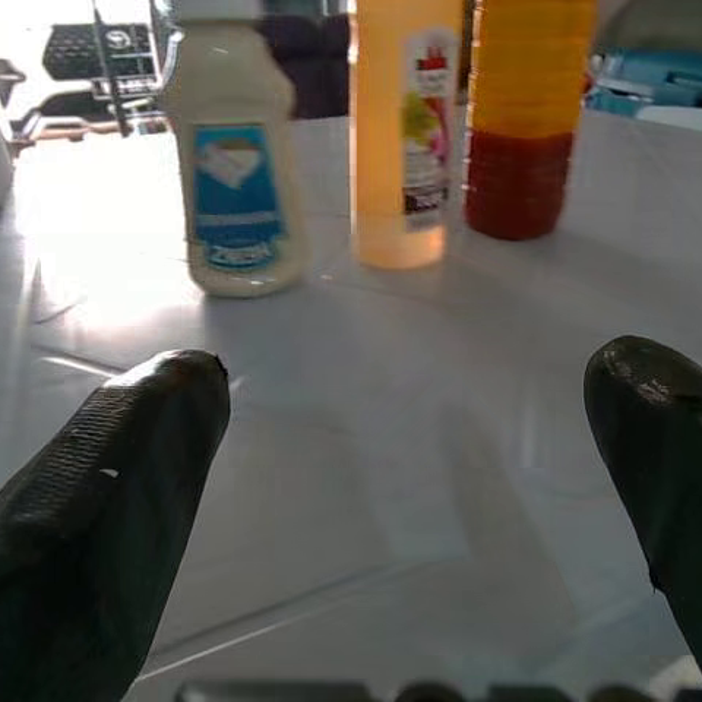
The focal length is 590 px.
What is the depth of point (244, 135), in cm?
25.3
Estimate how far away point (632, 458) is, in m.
0.085
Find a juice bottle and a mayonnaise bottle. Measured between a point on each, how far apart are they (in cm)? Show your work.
Juice bottle: pixel (533, 43), depth ≈ 31.5 cm
Mayonnaise bottle: pixel (227, 98), depth ≈ 24.4 cm
Offset in the image plane ≈ 15.8 cm
Depth offset = 31.5 - 24.4 = 7.1 cm
Distance = √(offset in the image plane² + depth offset²) = √(15.8² + 7.1²) = 17.3 cm
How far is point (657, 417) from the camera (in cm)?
7.8
